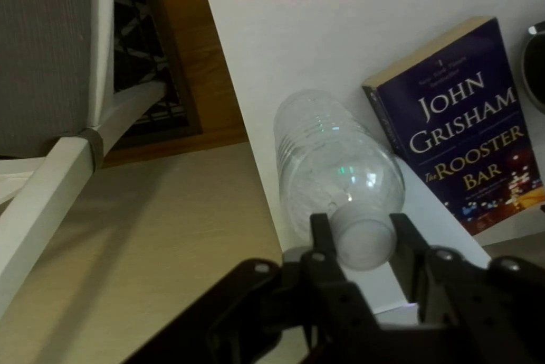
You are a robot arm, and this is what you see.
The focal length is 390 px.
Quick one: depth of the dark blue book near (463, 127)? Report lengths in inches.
13.1 in.

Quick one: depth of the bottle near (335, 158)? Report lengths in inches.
7.5 in.

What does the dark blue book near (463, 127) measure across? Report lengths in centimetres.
10.5 cm.

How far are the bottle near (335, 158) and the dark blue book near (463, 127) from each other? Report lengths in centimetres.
19.6 cm.

